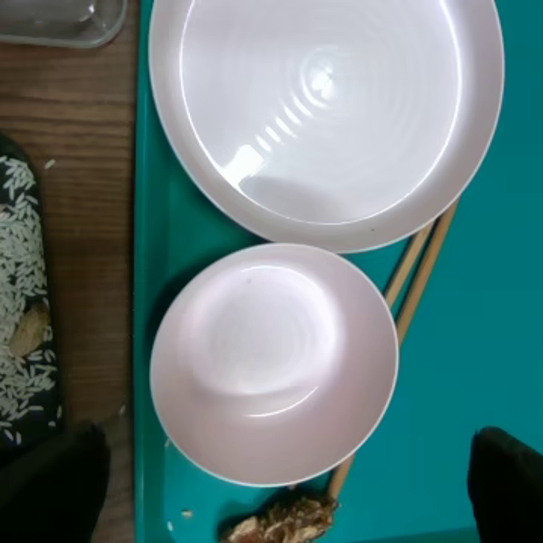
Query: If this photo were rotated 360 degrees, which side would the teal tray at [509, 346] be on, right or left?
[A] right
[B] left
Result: [A]
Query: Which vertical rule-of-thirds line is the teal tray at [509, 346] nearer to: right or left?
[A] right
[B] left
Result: [A]
